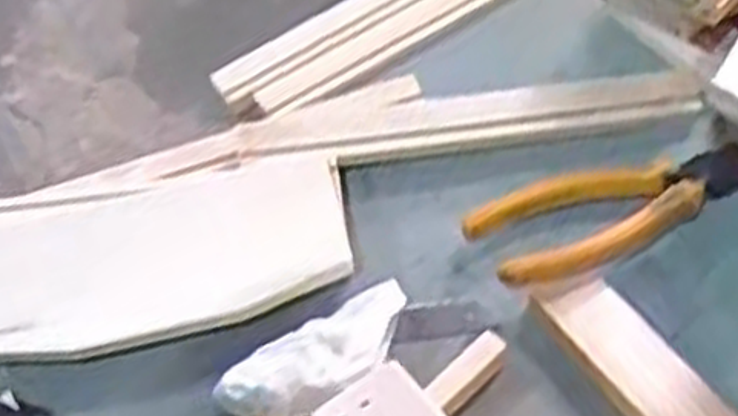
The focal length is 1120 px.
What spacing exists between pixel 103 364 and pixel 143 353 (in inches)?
0.73

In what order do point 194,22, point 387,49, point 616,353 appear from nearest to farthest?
point 616,353, point 387,49, point 194,22

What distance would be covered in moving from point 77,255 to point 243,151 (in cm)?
9.2

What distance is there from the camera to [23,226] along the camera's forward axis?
1.705 feet

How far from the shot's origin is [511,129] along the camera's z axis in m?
0.545

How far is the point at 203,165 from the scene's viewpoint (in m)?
0.541

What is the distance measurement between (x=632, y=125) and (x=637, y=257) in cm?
7.0

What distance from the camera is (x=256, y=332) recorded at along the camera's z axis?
505 millimetres

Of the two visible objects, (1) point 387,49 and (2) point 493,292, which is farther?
(1) point 387,49

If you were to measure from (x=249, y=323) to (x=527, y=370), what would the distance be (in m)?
0.126

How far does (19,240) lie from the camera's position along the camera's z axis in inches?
20.24

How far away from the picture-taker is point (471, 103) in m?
0.554

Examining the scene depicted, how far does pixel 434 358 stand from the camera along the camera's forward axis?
1.590ft

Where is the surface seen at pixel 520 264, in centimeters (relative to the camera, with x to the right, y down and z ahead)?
(6.6, 2.5, 48.3)

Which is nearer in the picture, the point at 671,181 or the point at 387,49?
the point at 671,181

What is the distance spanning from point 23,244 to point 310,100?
0.161m

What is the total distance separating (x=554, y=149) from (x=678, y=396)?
143 mm

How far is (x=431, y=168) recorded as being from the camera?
54.8cm

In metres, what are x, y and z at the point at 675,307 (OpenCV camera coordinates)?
(0.137, 0.045, 0.500)

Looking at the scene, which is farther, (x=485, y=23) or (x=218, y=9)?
(x=218, y=9)

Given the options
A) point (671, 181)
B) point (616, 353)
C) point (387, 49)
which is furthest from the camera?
point (387, 49)

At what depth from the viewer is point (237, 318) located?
0.497m

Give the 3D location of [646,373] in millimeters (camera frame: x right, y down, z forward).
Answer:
(113, 68, 455)
